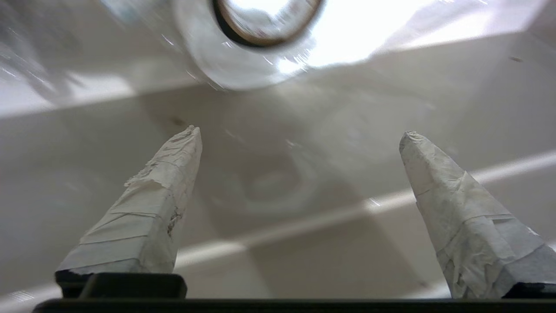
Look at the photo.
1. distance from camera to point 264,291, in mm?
About 160 mm
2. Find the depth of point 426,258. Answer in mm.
About 171 mm
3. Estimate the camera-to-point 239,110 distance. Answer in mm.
About 238 mm
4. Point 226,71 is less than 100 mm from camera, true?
Nope
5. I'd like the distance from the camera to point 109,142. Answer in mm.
About 215 mm
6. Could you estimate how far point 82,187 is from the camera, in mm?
About 194 mm
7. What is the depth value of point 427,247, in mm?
About 175 mm
